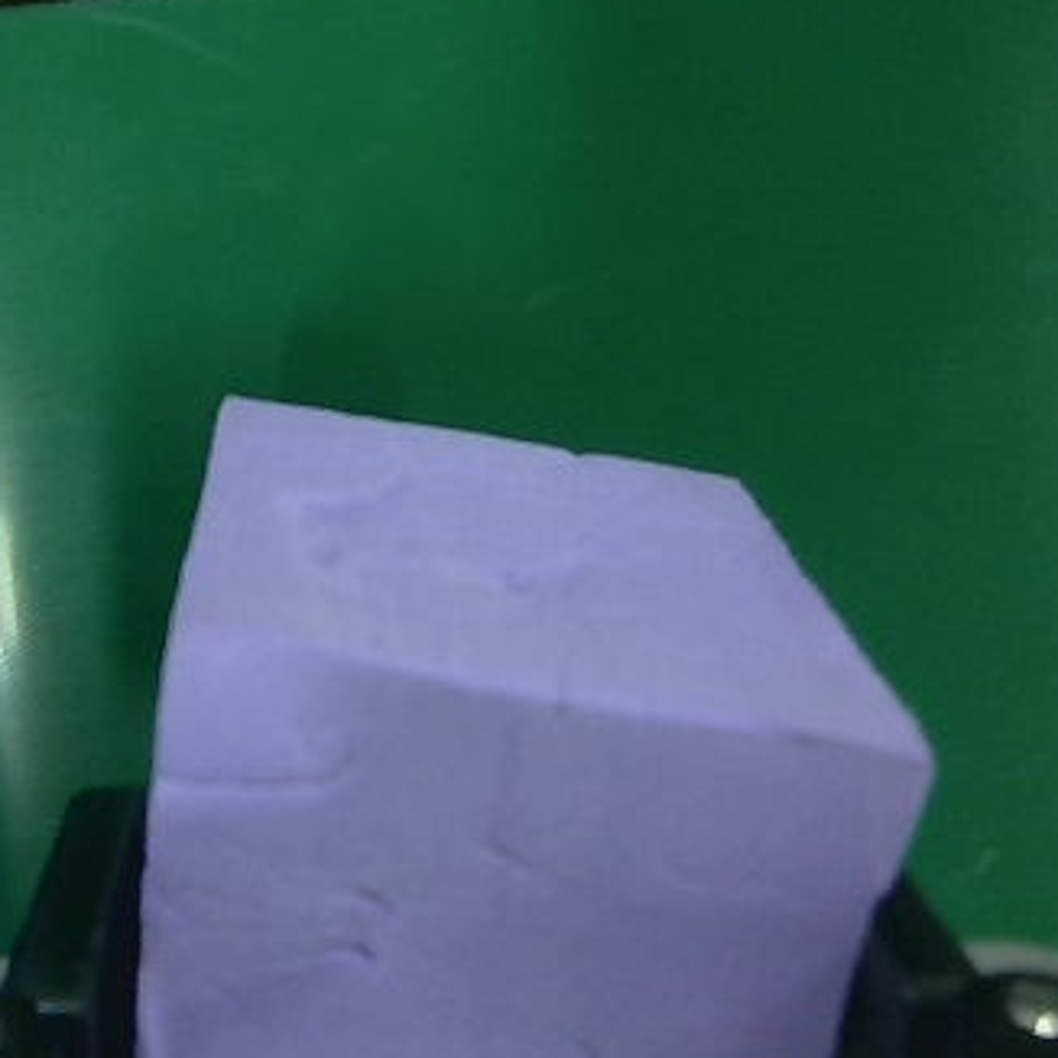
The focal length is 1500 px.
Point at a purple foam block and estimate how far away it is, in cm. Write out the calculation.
Position in the image: (537, 787)
Edge pixels: (156, 744), (916, 812)
Apparent size = √((916 − 156)² + (812 − 744)²) = 763 px
Actual size ≈ 6.4 cm
Distance from the camera = focal length × actual size / apparent size = 1500 × 6.4 / 763 = 12.6 cm
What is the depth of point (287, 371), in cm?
19.4
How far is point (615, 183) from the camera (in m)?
0.20
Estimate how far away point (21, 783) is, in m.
0.20
